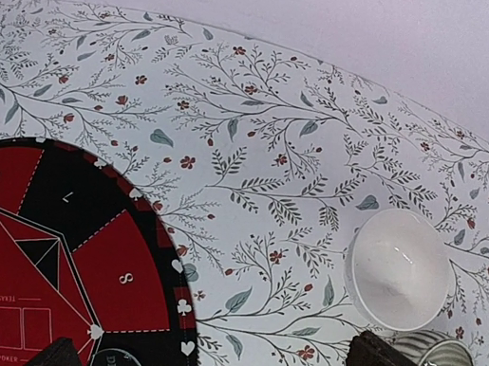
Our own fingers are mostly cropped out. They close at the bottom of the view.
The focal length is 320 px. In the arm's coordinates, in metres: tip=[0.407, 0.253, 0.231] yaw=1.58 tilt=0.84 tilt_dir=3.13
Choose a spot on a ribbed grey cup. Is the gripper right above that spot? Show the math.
Ribbed grey cup: at (433, 350)
Spot straight below the gripper: (209, 332)
Offset right in the image ≈ 0.200 m
Offset up in the image ≈ -0.039 m
Image right, in the arm's axes = (cos(yaw), sin(yaw)) = (cos(1.58), sin(1.58)) = (-0.009, 1.000)
Image up, in the arm's axes = (-sin(yaw), cos(yaw)) = (-1.000, -0.009)
Move = offset right * image right + offset up * image up = 0.200 * (-0.009, 1.000) + (-0.039) * (-1.000, -0.009) = (0.037, 0.200) m
New position = tip + move = (0.407, 0.253) + (0.037, 0.200) = (0.444, 0.453) m
Distance to move = sqrt(0.037^2 + 0.200^2) = 0.203 m
Lined up (within 0.02 m)? 0.203 >= 0.02, so no
